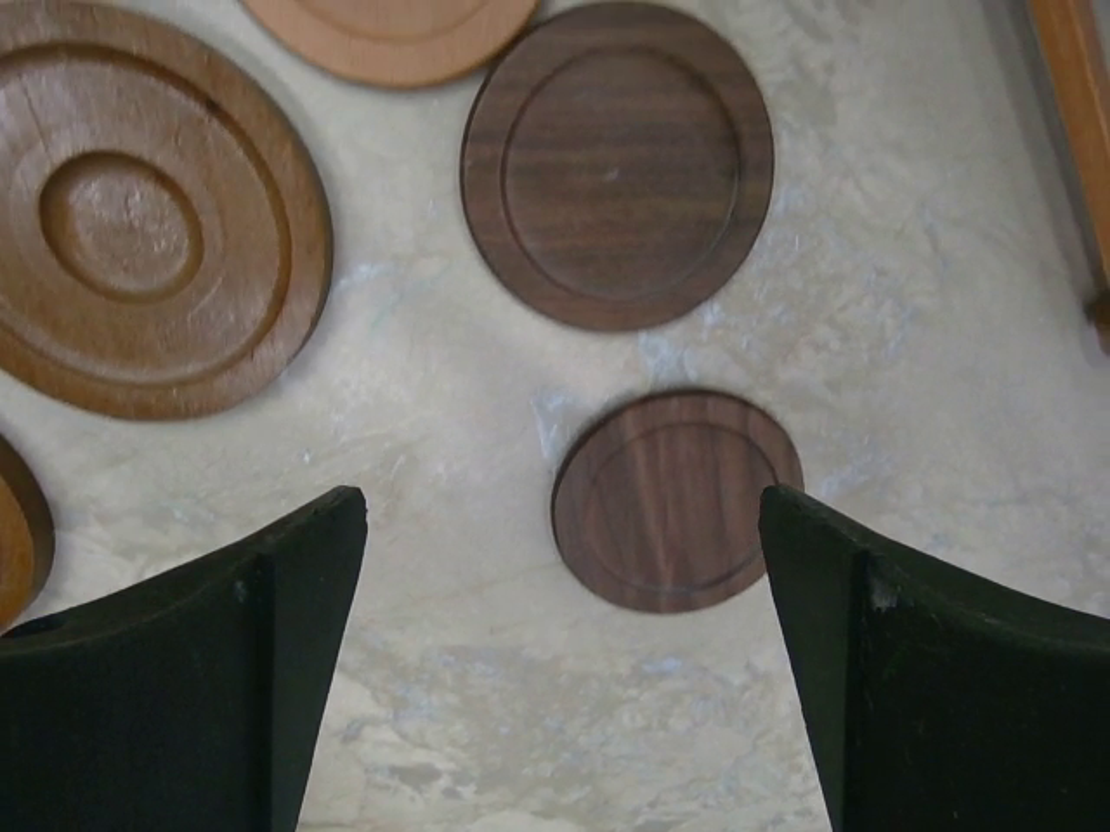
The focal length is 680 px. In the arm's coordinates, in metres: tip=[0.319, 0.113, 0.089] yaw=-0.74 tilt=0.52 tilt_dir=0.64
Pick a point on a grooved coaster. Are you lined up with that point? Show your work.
Grooved coaster: at (661, 486)
Spot straight below the gripper: (537, 383)
Offset right in the image ≈ 0.042 m
Offset up in the image ≈ -0.037 m
Image right, in the arm's axes = (cos(yaw), sin(yaw)) = (cos(-0.74), sin(-0.74)) = (0.738, -0.674)
Image up, in the arm's axes = (-sin(yaw), cos(yaw)) = (0.674, 0.738)
Move = offset right · image right + offset up · image up = 0.042 · (0.738, -0.674) + (-0.037) · (0.674, 0.738) = (0.006, -0.056) m
New position = tip + move = (0.319, 0.113) + (0.006, -0.056) = (0.325, 0.057) m
Length of the move = √(0.006² + (-0.056)²) = 0.056 m
Lined up (within 0.02 m)? 0.056 ≥ 0.02, so no
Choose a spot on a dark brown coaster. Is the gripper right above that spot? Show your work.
Dark brown coaster: at (618, 148)
Spot straight below the gripper: (537, 383)
Offset right in the image ≈ 0.024 m
Offset up in the image ≈ 0.072 m
Image right, in the arm's axes = (cos(yaw), sin(yaw)) = (cos(-0.74), sin(-0.74)) = (0.738, -0.674)
Image up, in the arm's axes = (-sin(yaw), cos(yaw)) = (0.674, 0.738)
Move = offset right · image right + offset up · image up = 0.024 · (0.738, -0.674) + 0.072 · (0.674, 0.738) = (0.066, 0.037) m
New position = tip + move = (0.319, 0.113) + (0.066, 0.037) = (0.385, 0.150) m
Length of the move = √(0.066² + 0.037²) = 0.076 m
Lined up (within 0.02 m)? 0.076 ≥ 0.02, so no
